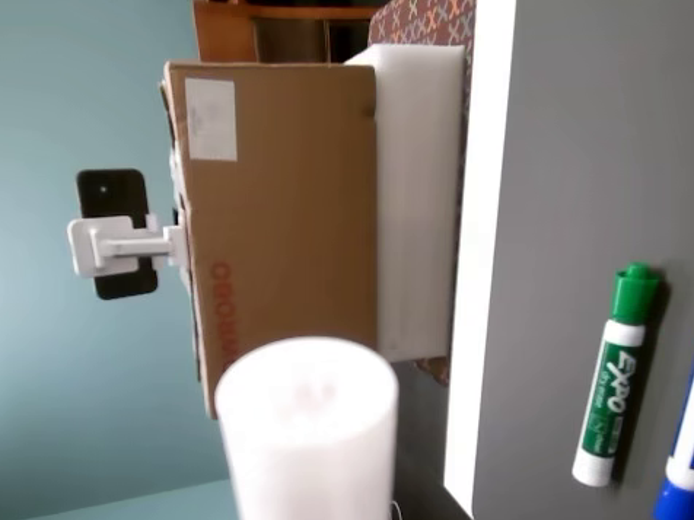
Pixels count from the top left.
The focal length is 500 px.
true length of the green marker - 12 cm
more remote of the green marker and the cardboard box - The cardboard box
distance from the cardboard box at [274, 143] to the green marker at [634, 289] - 47 cm
